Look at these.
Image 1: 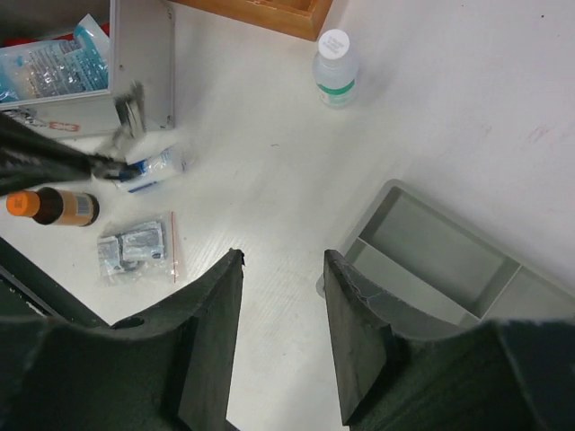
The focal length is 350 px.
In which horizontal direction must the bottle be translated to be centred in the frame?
Right

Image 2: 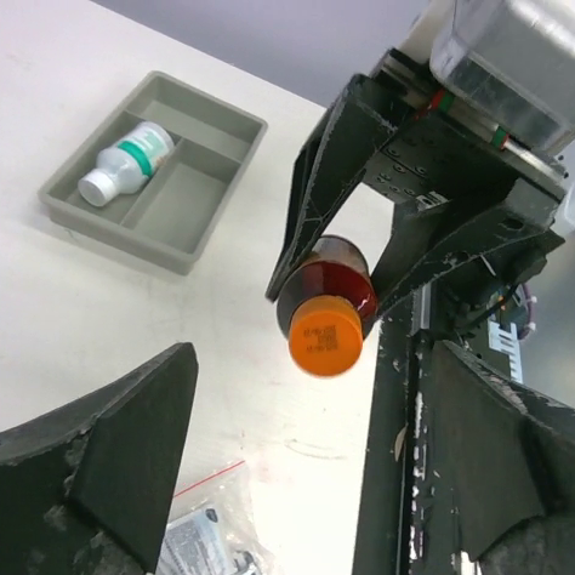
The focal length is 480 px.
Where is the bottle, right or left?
Left

